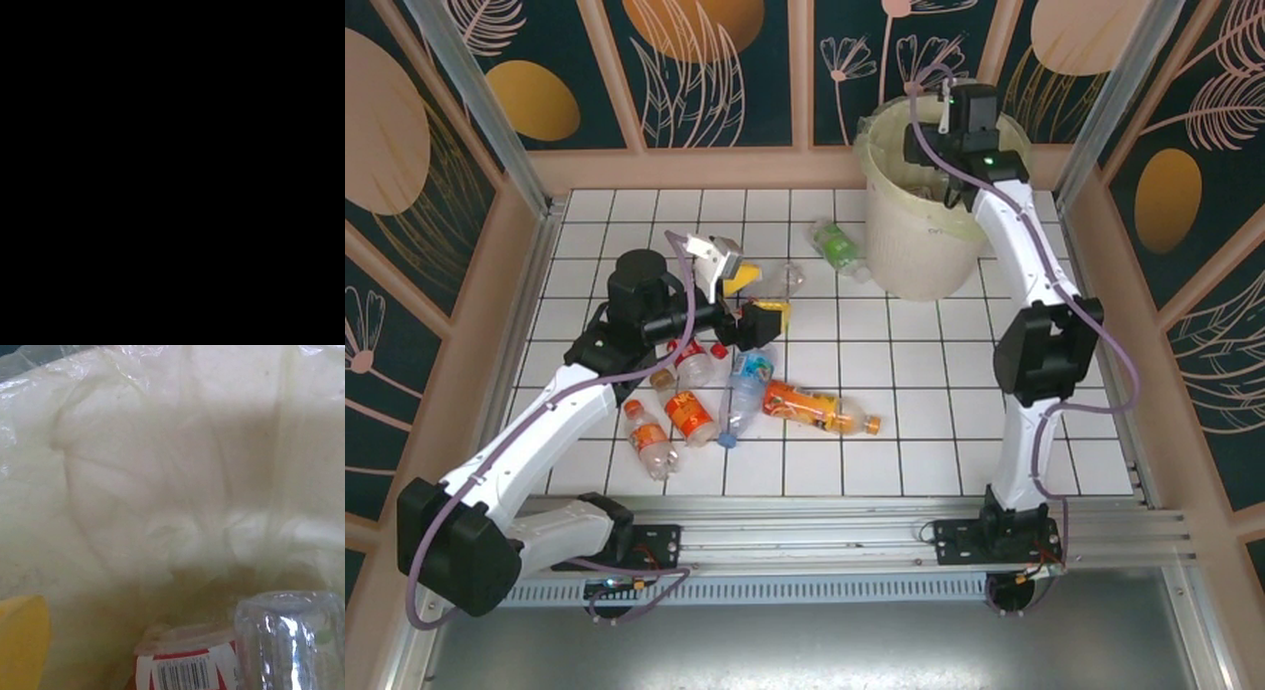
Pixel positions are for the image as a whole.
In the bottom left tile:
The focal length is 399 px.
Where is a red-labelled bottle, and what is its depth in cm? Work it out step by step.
Position in the image: (183, 676)
Endpoints: (136, 664), (238, 664)
Span in the image = 238 - 136 = 102 px
Actual span ≈ 5.7 cm
Distance from the camera = focal length * actual span / span in the image = 399 * 5.7 / 102 = 22.3 cm
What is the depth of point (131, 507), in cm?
19.6
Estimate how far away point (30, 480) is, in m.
0.154
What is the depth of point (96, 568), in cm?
21.0
